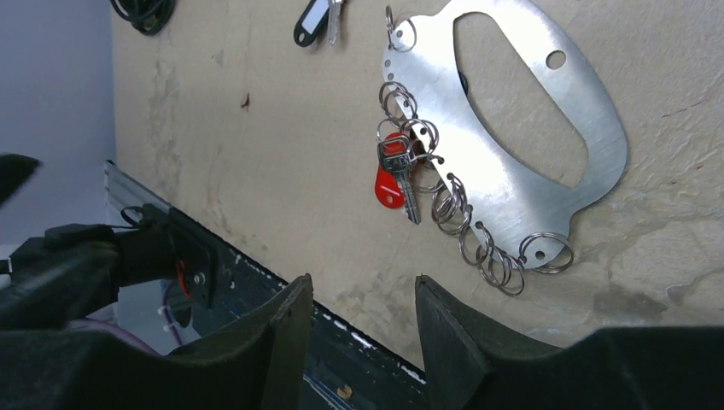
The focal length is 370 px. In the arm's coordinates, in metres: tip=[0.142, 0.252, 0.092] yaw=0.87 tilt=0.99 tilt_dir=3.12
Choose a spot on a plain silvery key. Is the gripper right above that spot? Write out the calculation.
Plain silvery key: pixel (395, 160)
Spot straight below the gripper: (463, 246)
Offset right in the image ≈ -0.038 m
Offset up in the image ≈ 0.048 m
Image right, in the arm's axes = (cos(yaw), sin(yaw)) = (cos(0.87), sin(0.87)) = (0.645, 0.764)
Image up, in the arm's axes = (-sin(yaw), cos(yaw)) = (-0.764, 0.645)
Move = offset right × image right + offset up × image up = -0.038 × (0.645, 0.764) + 0.048 × (-0.764, 0.645) = (-0.061, 0.002) m
Goal = tip + move = (0.142, 0.252) + (-0.061, 0.002) = (0.081, 0.254) m
Distance to move = √((-0.061)² + 0.002²) = 0.061 m
Lined up (within 0.02 m)? 0.061 ≥ 0.02, so no
